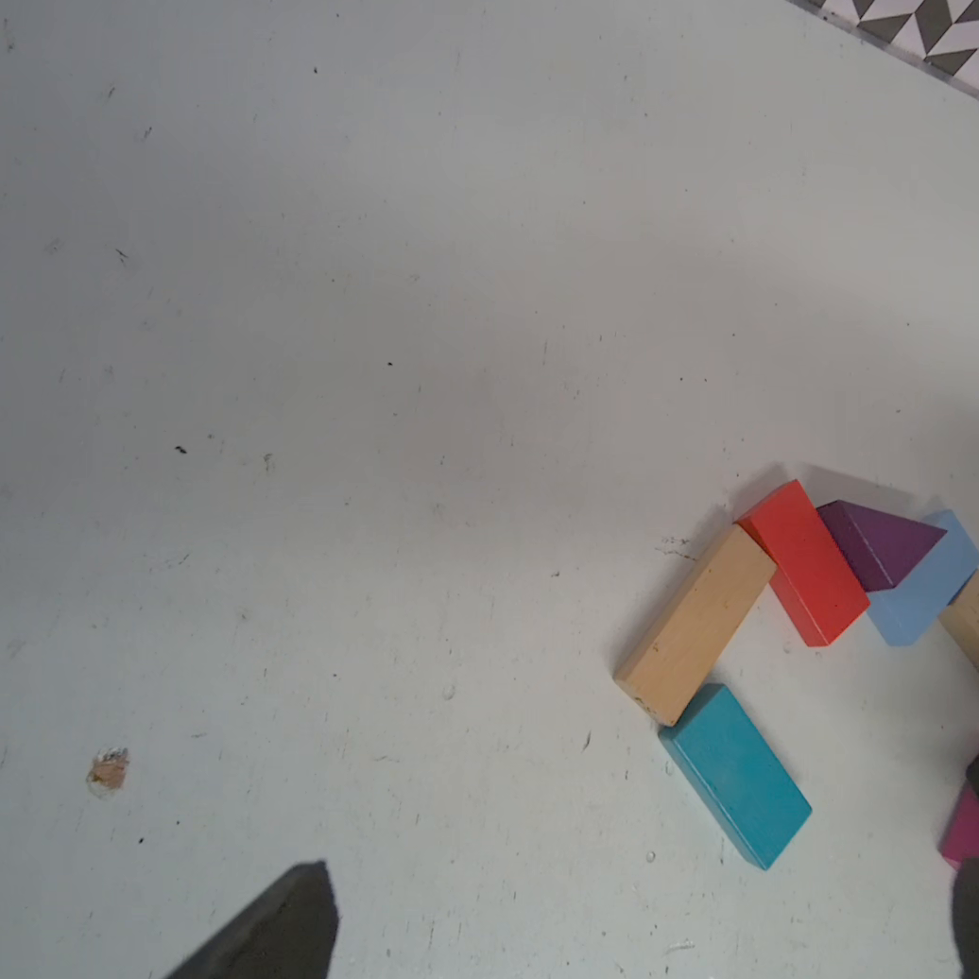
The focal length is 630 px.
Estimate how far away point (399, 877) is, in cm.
20.3
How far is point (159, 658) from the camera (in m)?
0.192
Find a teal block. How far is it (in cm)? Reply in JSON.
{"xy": [736, 777], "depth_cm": 23.5}
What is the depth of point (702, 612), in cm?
24.4
